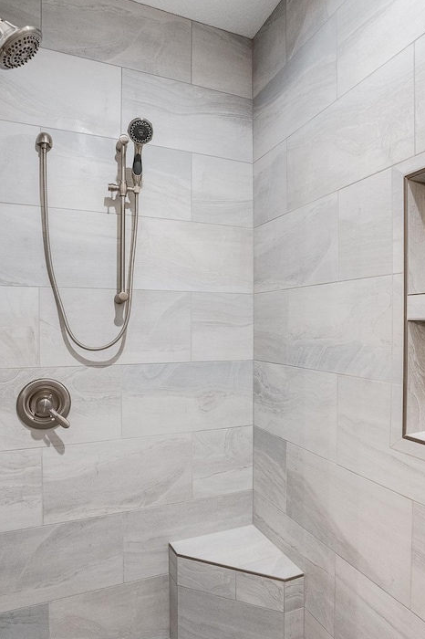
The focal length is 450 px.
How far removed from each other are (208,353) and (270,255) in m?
0.48

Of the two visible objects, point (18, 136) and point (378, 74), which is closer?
point (378, 74)

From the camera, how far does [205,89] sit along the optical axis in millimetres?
1910

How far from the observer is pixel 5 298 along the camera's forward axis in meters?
1.57

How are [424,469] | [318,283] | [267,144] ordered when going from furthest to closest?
[267,144]
[318,283]
[424,469]

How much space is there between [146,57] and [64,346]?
3.81 ft

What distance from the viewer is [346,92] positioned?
1.41 metres

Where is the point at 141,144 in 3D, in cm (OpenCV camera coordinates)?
(-26, -64, 168)

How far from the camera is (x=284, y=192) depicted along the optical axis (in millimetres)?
1746

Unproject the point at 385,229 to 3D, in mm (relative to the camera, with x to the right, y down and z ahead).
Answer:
(474, -245, 1244)

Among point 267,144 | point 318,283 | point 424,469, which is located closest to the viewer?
point 424,469

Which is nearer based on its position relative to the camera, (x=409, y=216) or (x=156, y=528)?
(x=409, y=216)

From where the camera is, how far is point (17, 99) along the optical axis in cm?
161

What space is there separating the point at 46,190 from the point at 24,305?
41 cm

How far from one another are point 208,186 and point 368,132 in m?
0.75

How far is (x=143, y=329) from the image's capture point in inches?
70.1

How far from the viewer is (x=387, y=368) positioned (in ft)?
4.02

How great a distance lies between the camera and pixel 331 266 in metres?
1.46

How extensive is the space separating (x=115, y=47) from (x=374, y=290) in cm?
135

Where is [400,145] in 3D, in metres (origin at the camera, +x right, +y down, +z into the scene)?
(0.49, -0.45, 1.19)

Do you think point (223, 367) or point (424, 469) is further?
point (223, 367)

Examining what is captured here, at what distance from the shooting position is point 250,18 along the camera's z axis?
74.5 inches

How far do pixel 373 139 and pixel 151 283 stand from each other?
3.06 feet
